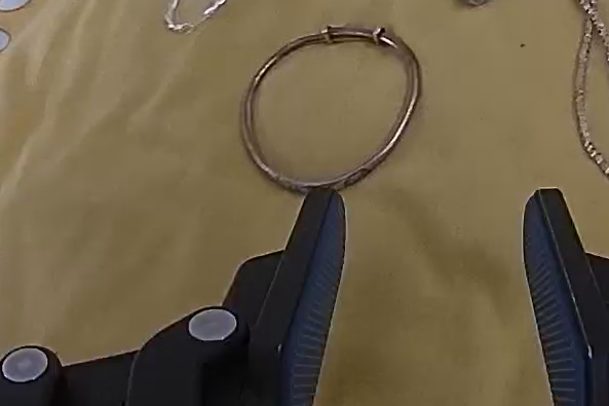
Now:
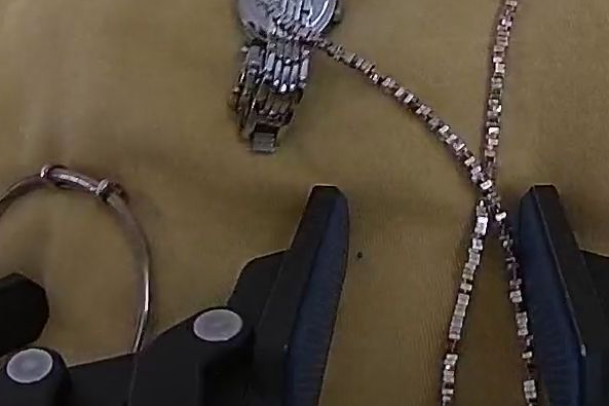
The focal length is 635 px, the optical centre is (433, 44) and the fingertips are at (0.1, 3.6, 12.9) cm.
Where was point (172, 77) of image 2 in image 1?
out of view
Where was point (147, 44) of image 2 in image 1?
out of view
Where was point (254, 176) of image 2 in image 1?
[470, 18]
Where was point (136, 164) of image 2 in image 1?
[396, 18]
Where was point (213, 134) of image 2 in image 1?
out of view
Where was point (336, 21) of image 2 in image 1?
out of view
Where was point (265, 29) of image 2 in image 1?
out of view
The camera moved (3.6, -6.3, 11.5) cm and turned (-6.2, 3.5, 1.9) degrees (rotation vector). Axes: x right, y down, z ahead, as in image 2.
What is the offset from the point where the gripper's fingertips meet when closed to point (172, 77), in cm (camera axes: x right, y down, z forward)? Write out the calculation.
In image 1: out of view, so can't triangulate
Depth ~ 13.3 cm
Right of the camera ~ -5.8 cm
Down from the camera ~ 0.7 cm
From the fingertips = (right, down, depth) - fingertips = (-5.8, 0.7, 13.3) - (0.1, 3.6, 12.9) = (-5.9, -2.9, 0.4) cm
If I closed now, would that point be between the fingertips? no
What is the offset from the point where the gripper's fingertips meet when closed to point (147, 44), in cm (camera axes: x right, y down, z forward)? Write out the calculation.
In image 1: out of view, so can't triangulate
Depth ~ 13.8 cm
Right of the camera ~ -6.7 cm
Down from the camera ~ 0.0 cm
From the fingertips = (right, down, depth) - fingertips = (-6.7, 0.0, 13.8) - (0.1, 3.6, 12.9) = (-6.8, -3.6, 0.9) cm
If I closed now, would that point be between the fingertips? no
